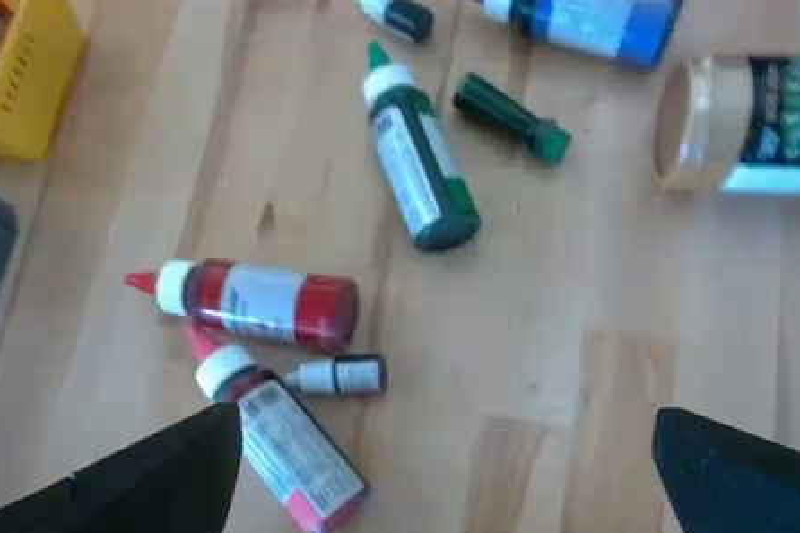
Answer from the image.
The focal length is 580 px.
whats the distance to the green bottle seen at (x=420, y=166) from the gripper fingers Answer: 18.7 centimetres from the fingertips.
